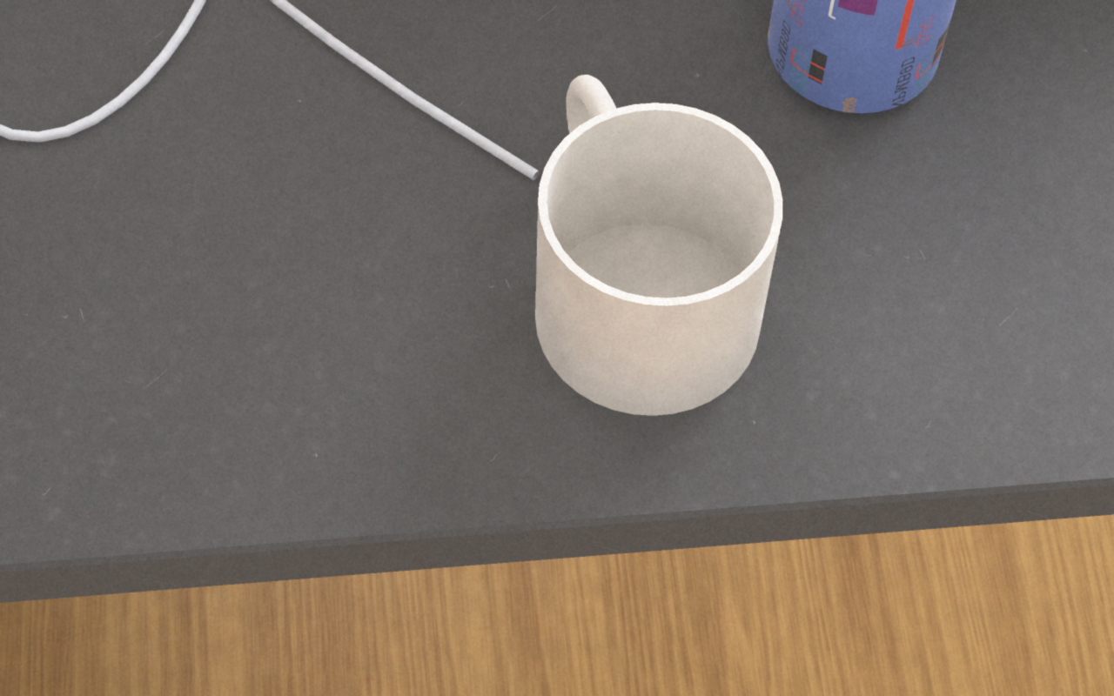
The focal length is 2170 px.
> quick check: the point at (828,555) or the point at (582,116) closer to cam?
the point at (582,116)
> depth of the mug at (653,238)
No need to be exact. Say it as you would aloud.
eighty-five centimetres
> Where along the depth axis is the point at (1059,164), counting from the camera? No need to be exact. Say it as you would aloud.
eighty-seven centimetres
> What distance separates the point at (413,52) from the camera? No need to be exact. Say it as you would aloud.
eighty-nine centimetres
> Tell me the distance between the camera and the point at (424,19). No need to be exact. Say it as you would aloud.
ninety centimetres
> Range to the point at (565,225)? No need to be exact. Say it as you would aloud.
eighty-two centimetres
> Based on this photo, what's the distance between the point at (828,555) and the mug at (653,238)? No need to be exact. Say it as you would aloud.
ninety-five centimetres
